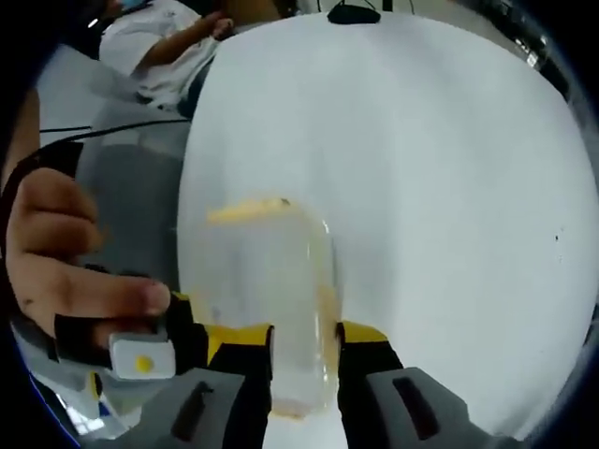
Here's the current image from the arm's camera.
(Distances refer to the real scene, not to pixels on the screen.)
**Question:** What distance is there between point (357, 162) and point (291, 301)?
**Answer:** About 6.3 inches.

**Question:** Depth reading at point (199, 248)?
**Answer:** About 9.0 inches.

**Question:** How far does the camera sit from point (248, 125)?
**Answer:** About 8.9 inches.

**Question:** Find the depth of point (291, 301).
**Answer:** About 7.8 inches.

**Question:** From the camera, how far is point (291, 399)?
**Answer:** About 7.4 inches.

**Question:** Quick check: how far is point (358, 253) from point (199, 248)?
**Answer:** About 7.6 inches.

